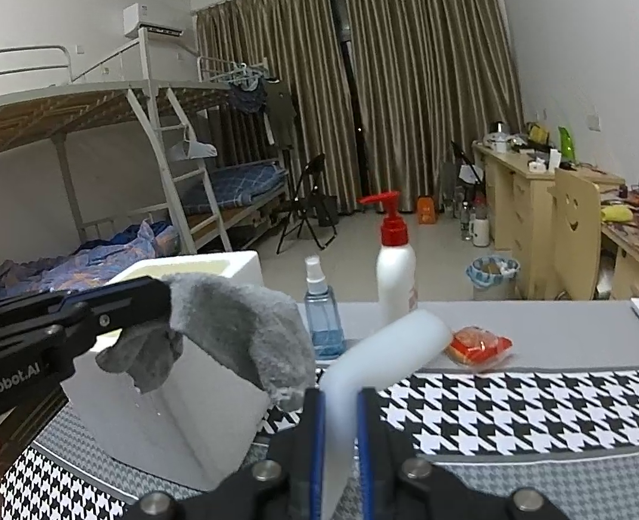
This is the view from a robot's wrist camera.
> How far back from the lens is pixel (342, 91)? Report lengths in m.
About 3.53 meters
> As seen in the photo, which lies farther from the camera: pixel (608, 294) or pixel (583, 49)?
Pixel (583, 49)
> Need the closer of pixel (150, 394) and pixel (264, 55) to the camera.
Pixel (150, 394)
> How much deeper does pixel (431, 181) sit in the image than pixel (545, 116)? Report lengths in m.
About 1.22 meters
